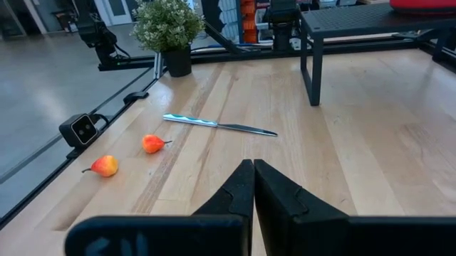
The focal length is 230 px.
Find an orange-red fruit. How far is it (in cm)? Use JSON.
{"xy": [154, 143], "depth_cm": 36.9}
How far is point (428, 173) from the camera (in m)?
0.28
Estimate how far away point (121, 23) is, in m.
5.53
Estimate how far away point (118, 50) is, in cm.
82.2
